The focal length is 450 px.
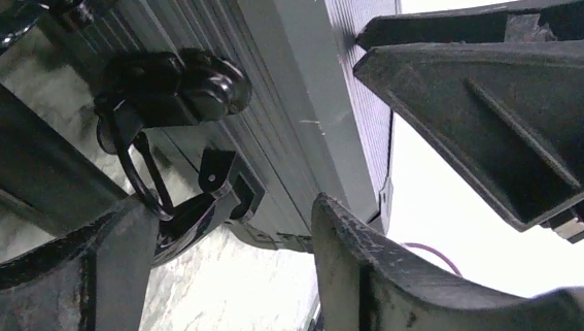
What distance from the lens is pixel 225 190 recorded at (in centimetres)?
18.6

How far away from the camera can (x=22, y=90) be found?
0.14 m

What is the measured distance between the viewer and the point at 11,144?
0.379 feet

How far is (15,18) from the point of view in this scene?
100 mm

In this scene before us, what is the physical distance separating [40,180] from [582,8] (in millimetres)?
195

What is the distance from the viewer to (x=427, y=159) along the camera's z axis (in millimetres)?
664

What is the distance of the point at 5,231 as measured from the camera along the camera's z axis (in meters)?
0.14

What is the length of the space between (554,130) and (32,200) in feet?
0.55

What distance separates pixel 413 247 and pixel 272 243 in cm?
50.1

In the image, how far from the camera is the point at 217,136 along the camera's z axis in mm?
179

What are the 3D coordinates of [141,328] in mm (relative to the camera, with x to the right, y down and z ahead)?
(-71, 77, 207)

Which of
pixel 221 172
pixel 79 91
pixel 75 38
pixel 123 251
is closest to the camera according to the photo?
pixel 123 251

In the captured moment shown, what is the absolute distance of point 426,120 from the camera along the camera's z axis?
159 millimetres

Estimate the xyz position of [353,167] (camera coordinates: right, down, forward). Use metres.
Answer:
(0.026, 0.001, 0.194)

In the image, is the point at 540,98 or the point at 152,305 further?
the point at 152,305

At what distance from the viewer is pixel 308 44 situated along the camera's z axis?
13.2 centimetres

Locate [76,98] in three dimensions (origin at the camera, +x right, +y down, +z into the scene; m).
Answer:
(-0.083, -0.026, 0.163)

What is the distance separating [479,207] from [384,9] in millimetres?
482

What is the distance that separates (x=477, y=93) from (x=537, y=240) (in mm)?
599

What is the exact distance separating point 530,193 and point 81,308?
14.8cm

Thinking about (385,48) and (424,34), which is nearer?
(385,48)

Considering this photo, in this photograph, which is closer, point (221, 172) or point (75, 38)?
point (75, 38)

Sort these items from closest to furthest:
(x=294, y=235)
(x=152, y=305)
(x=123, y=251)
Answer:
(x=123, y=251), (x=152, y=305), (x=294, y=235)
